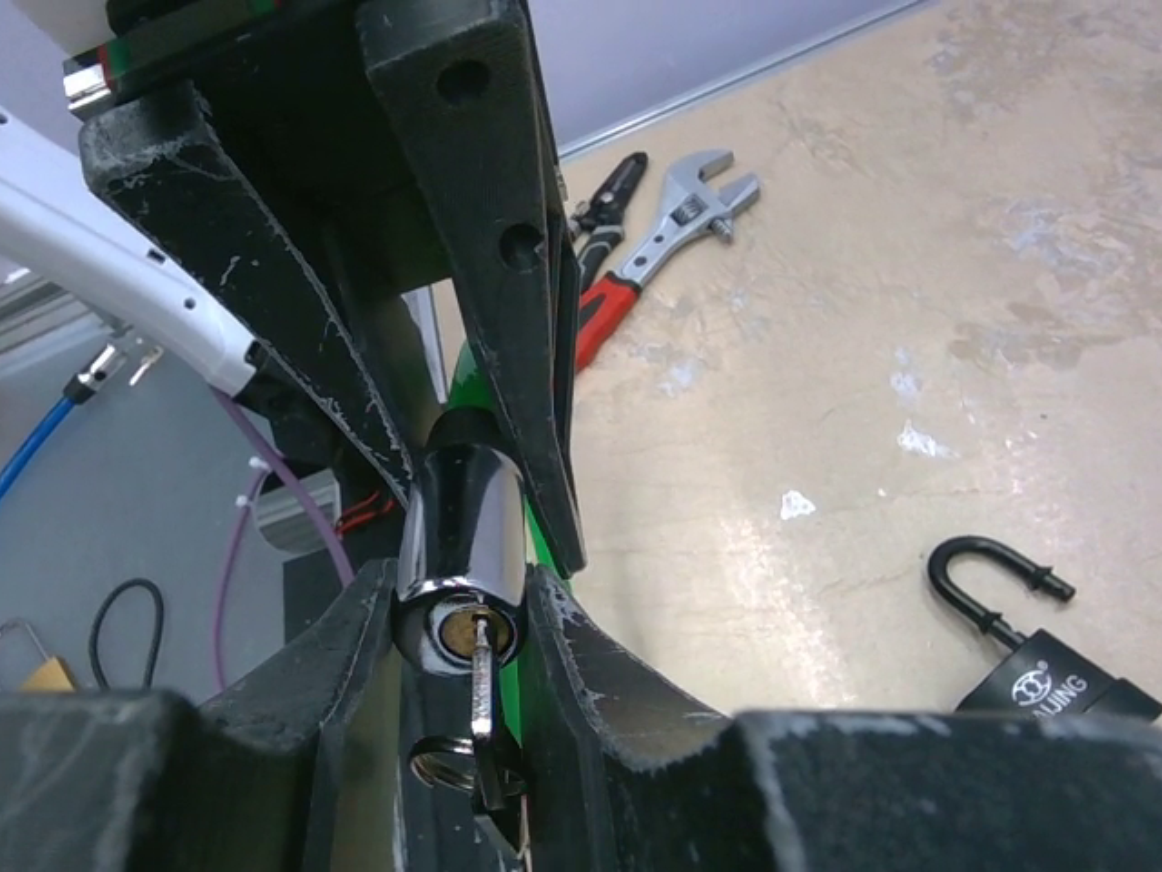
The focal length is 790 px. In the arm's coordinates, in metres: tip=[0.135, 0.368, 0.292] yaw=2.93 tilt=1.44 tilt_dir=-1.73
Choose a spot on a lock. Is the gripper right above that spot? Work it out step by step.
Lock: pixel (1044, 682)
Going straight down, the gripper lands at: (463, 586)
Error right in the picture ≈ 0.149 m
Error up in the picture ≈ 0.038 m, ignoring height (the point only appears below the landing spot because of the viewpoint)
Picture right, in the arm's axes = (cos(yaw), sin(yaw)) = (cos(2.93), sin(2.93)) = (-0.978, 0.210)
Picture up, in the arm's axes = (-sin(yaw), cos(yaw)) = (-0.210, -0.978)
Move = error right × picture right + error up × picture up = 0.149 × (-0.978, 0.210) + 0.038 × (-0.210, -0.978) = (-0.154, -0.006) m
Target = tip + move = (0.135, 0.368) + (-0.154, -0.006) = (-0.019, 0.362) m
Distance to move = √((-0.154)² + (-0.006)²) = 0.154 m
Lined up (within 0.02 m)? 0.154 ≥ 0.02, so no
